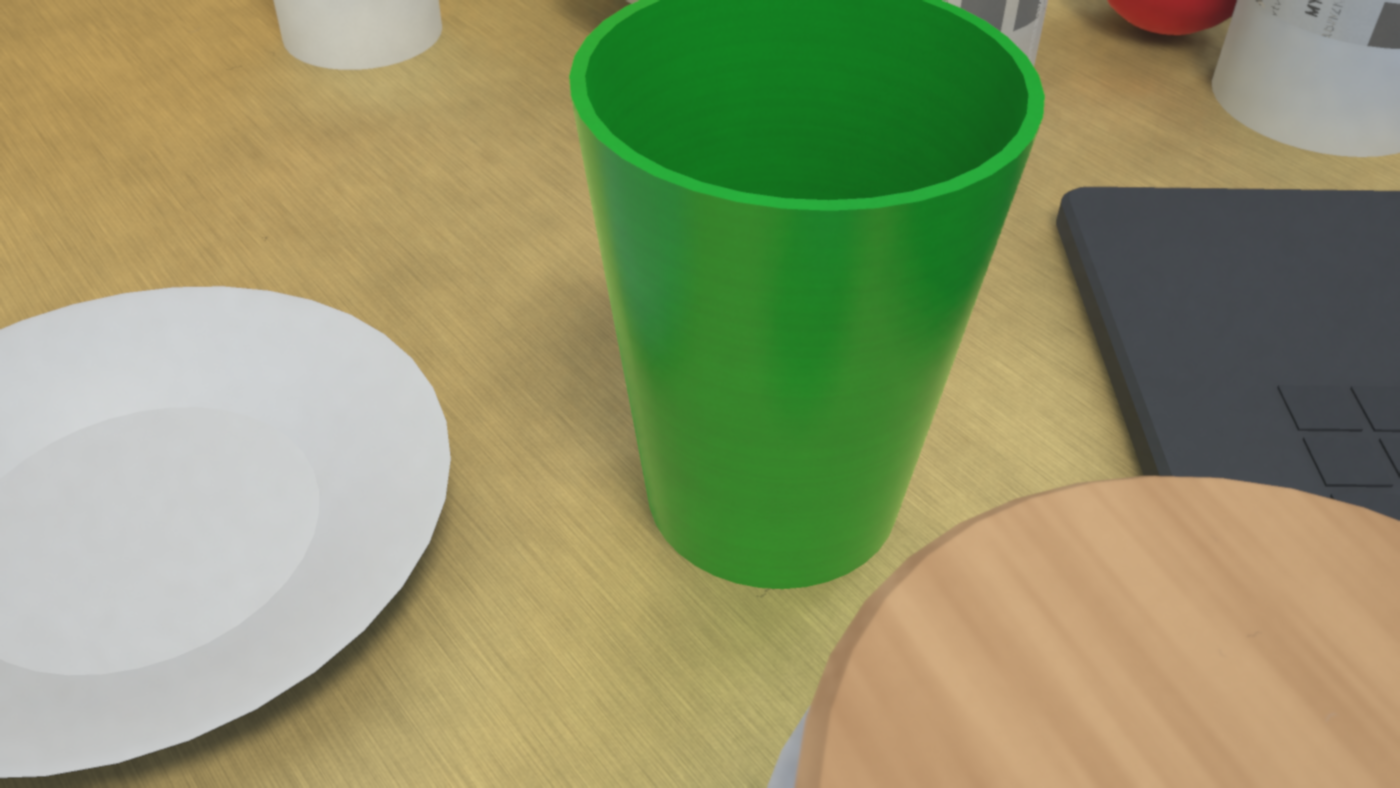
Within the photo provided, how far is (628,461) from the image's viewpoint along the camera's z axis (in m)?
0.325

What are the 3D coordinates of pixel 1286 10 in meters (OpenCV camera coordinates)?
(0.193, -0.126, 0.421)

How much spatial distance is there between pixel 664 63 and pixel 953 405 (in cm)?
12.7

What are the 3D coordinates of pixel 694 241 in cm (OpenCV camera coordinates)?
(-0.1, -2.6, 22.1)

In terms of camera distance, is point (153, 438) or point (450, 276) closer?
point (153, 438)

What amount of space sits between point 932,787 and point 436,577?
0.692 ft

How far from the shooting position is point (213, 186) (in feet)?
1.356

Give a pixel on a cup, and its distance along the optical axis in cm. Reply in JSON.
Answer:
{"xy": [786, 297], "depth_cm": 22.4}

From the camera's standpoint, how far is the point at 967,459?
0.328 meters

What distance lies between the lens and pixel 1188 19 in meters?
0.474

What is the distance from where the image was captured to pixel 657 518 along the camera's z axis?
1.000ft

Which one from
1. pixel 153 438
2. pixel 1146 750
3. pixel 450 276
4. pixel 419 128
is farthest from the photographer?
pixel 419 128

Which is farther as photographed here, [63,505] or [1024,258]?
[1024,258]

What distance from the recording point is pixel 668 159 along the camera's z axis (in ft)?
0.931

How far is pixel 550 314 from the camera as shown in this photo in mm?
368

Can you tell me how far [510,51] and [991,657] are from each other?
41.3 cm

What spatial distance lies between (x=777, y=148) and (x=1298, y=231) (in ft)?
0.605

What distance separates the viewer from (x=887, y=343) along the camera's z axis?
237 mm
